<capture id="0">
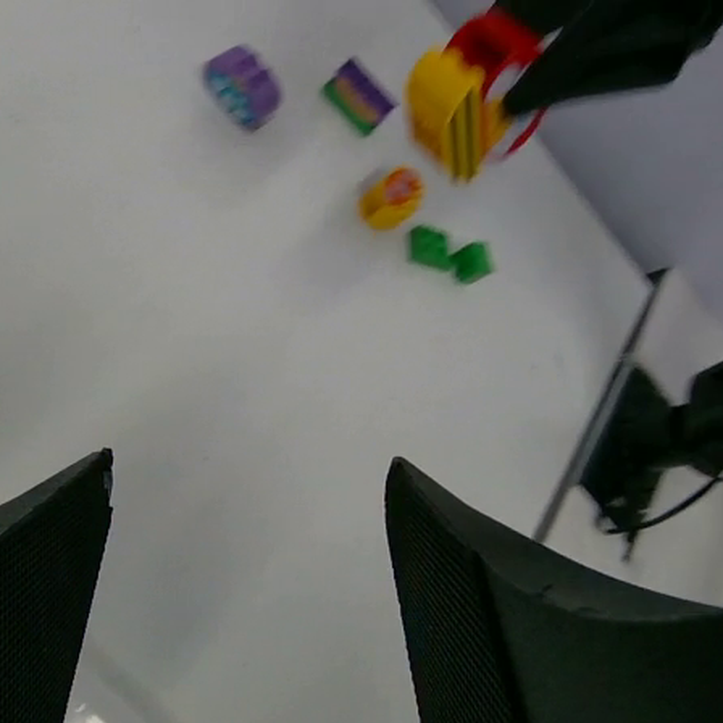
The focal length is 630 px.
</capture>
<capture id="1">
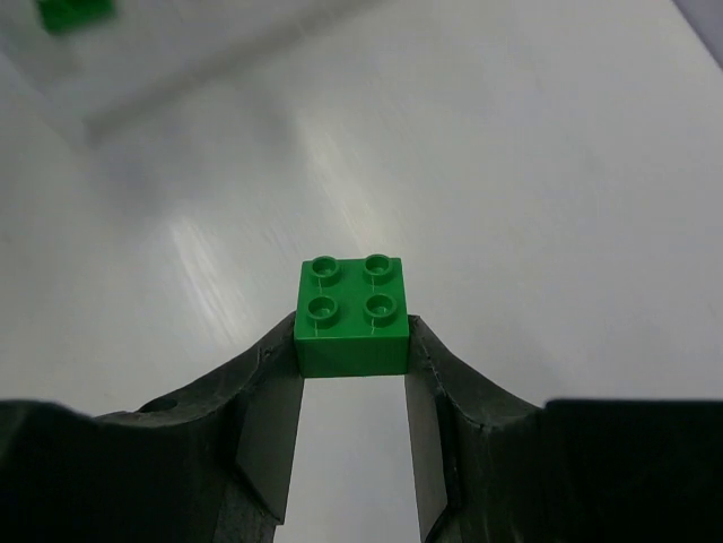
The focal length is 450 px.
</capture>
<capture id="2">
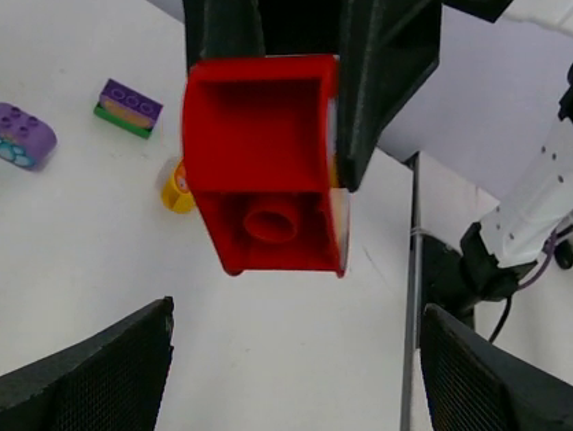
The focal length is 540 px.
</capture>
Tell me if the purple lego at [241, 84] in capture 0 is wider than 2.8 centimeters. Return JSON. {"value": true}
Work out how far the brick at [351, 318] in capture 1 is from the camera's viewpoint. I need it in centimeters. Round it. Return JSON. {"value_cm": 13}
